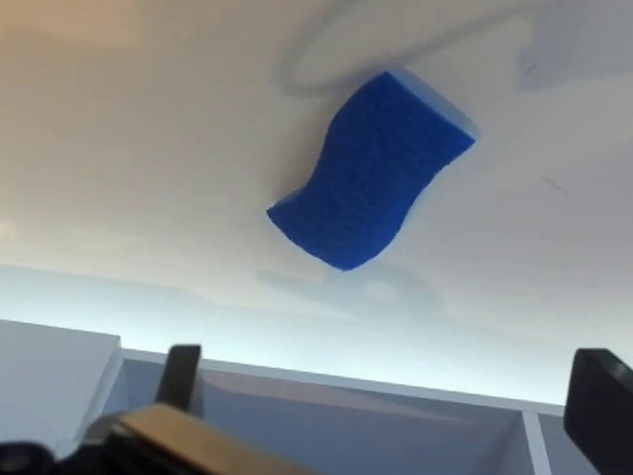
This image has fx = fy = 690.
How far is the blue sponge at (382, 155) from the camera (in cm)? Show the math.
True size: about 12.1 cm
Edge pixels: (303, 249), (436, 91)
Size in pixels = sqrt((436 - 303)^2 + (249 - 91)^2) = 207 px
Distance from the camera = focal length * true size / size in pixels = 690 * 12.1 / 207 = 40.3 cm
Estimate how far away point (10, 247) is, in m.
0.478
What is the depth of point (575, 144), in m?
0.382
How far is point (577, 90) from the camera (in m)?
0.364
